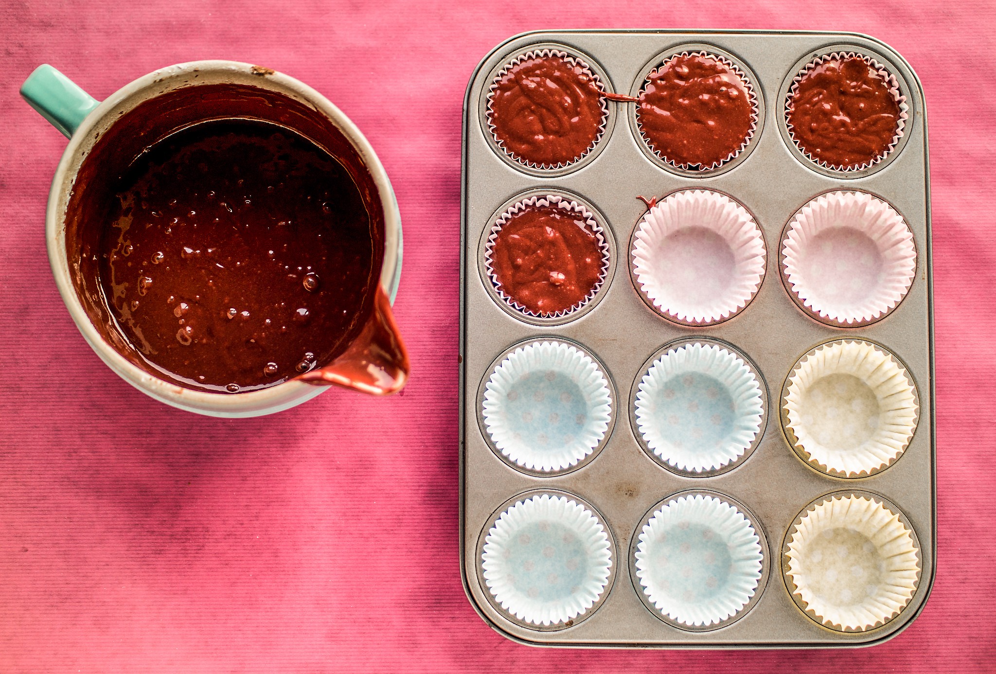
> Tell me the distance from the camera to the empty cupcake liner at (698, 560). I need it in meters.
The empty cupcake liner at (698, 560) sits 0.425 metres from the camera.
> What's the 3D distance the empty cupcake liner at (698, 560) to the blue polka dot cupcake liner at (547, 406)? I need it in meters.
The segment joining the empty cupcake liner at (698, 560) and the blue polka dot cupcake liner at (547, 406) has a length of 0.124 metres.
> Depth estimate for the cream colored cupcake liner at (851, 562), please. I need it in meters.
The distance from the camera to the cream colored cupcake liner at (851, 562) is 0.426 metres.
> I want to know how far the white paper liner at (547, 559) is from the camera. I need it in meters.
Measured from the camera, the white paper liner at (547, 559) is 0.423 metres away.
